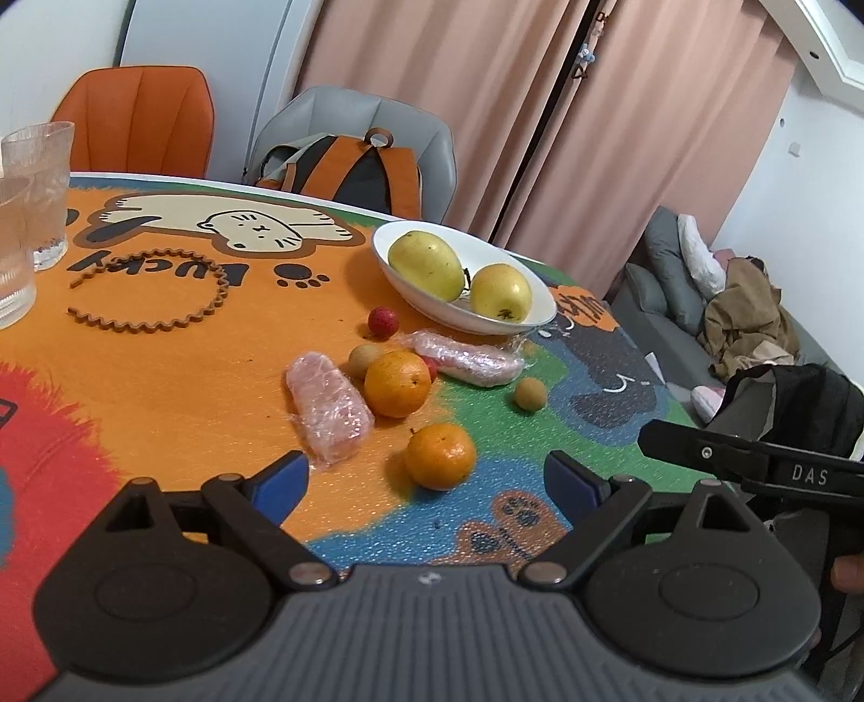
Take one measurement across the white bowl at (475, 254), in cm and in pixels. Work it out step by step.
Physical size ≈ 19.2 cm
Edges: (372, 239), (548, 322)
Size in the image = √((548 - 372)² + (322 - 239)²) = 195 px
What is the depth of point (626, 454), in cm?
32.5
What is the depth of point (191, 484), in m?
0.18
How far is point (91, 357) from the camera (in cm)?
20.1
